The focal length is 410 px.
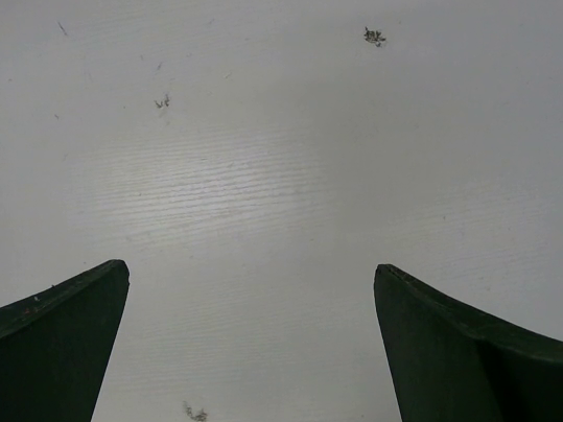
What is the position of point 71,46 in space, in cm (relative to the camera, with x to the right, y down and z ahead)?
(-20.3, -15.9, 38.7)

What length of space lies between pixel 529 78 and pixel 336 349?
0.912 ft

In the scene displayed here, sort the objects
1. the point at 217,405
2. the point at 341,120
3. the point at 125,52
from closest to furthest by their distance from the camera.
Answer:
the point at 217,405 → the point at 341,120 → the point at 125,52

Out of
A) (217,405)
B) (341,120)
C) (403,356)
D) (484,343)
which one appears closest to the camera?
(484,343)

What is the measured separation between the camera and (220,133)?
1.189 ft

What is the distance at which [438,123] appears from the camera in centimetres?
35.2

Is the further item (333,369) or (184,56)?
(184,56)

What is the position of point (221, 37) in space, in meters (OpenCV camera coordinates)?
(-0.055, -0.160, 0.378)

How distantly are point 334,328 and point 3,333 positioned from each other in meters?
0.278

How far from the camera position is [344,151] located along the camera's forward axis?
1.158ft

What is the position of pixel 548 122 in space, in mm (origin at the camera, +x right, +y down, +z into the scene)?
(221, -73, 347)

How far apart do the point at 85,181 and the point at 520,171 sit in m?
0.374

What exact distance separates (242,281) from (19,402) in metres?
0.258

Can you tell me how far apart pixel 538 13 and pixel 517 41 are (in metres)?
0.031

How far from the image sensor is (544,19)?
1.188 feet

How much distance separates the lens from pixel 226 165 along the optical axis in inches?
14.06

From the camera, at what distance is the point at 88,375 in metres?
0.114

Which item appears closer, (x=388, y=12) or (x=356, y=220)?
(x=356, y=220)

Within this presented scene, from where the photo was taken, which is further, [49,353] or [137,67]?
[137,67]

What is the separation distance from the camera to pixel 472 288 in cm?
32.8

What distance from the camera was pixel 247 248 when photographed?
1.128ft

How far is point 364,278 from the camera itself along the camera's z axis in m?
0.334

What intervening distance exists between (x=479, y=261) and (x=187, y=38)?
0.322 meters
